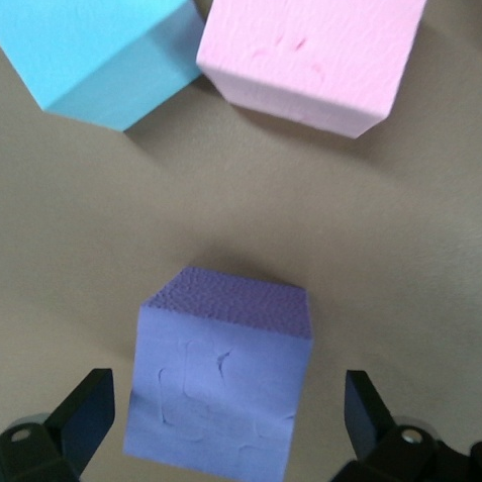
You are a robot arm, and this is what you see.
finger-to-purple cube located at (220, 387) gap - 0.03 meters.
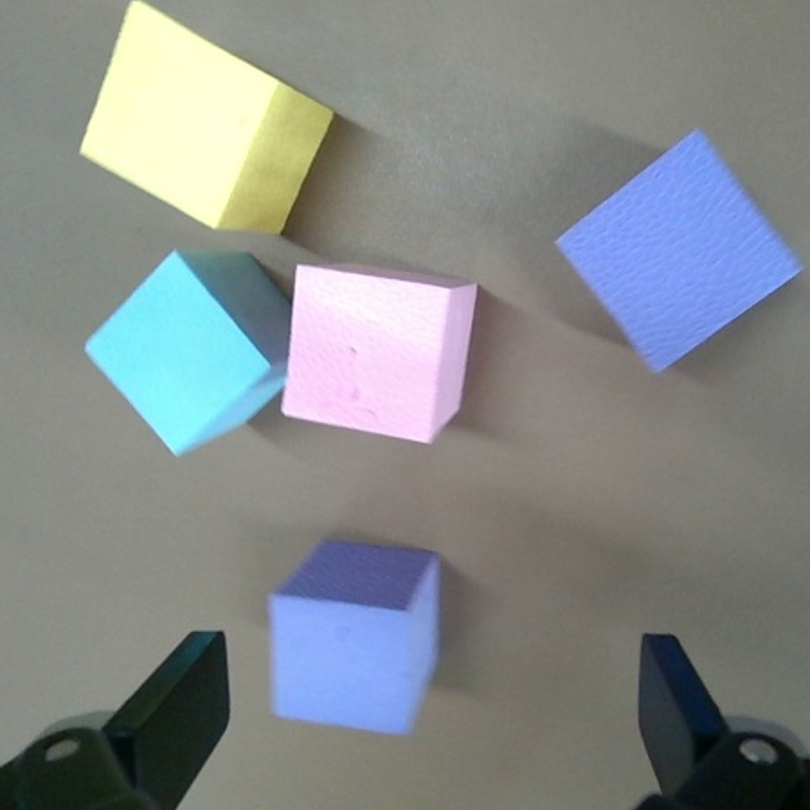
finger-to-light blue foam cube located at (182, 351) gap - 0.18 meters.
